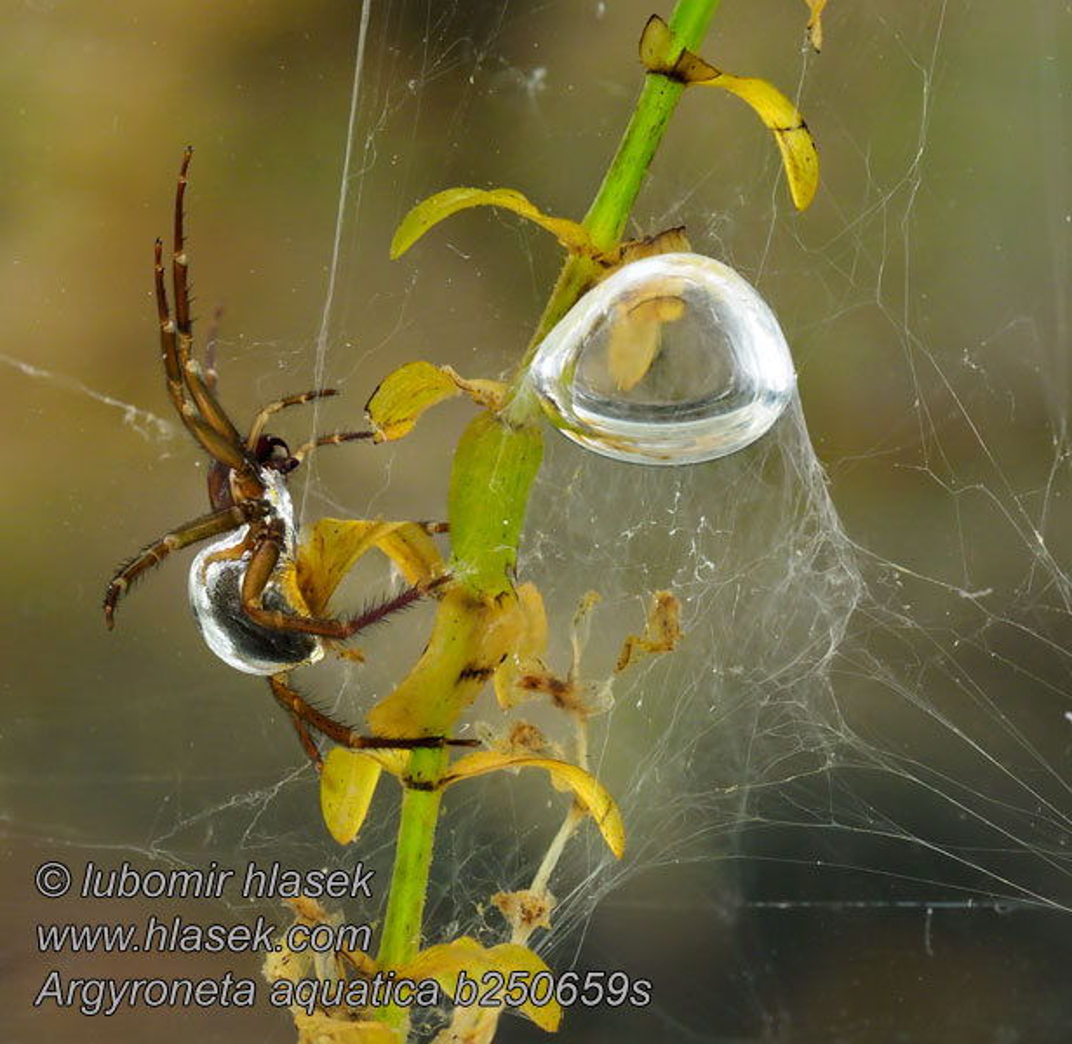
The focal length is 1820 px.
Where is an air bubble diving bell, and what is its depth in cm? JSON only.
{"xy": [667, 362], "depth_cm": 8.6}
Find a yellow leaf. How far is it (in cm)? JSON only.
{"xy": [484, 199], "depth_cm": 8.8}
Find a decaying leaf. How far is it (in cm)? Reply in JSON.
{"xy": [561, 775], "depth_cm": 9.2}
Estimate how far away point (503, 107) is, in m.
0.13
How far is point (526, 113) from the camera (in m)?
0.13
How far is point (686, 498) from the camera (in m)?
0.13
